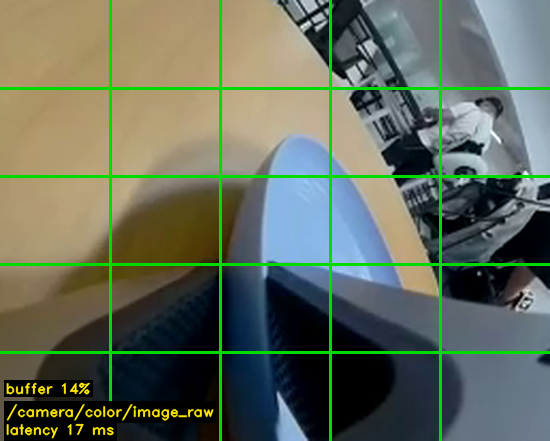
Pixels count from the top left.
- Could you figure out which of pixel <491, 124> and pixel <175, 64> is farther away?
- Pixel <491, 124>
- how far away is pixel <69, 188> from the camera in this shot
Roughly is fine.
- 10 centimetres
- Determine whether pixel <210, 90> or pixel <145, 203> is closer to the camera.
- Pixel <145, 203>
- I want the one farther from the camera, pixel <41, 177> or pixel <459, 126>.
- Pixel <459, 126>
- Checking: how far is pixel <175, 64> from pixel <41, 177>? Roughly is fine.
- 12 centimetres
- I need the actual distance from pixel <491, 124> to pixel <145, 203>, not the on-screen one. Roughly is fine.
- 287 centimetres
